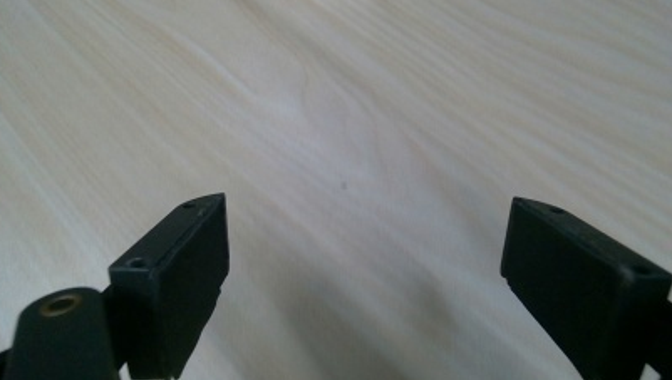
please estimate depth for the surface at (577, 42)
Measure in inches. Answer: I'd say 7.2 inches.
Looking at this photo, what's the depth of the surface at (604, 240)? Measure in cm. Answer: Looks like 7.3 centimeters.
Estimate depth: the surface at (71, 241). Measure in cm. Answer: Maybe 13.1 centimeters.
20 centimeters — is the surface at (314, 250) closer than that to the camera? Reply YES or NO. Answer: YES
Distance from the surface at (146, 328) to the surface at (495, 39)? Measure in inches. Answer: 7.5 inches or so.
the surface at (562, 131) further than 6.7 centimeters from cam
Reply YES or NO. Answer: YES
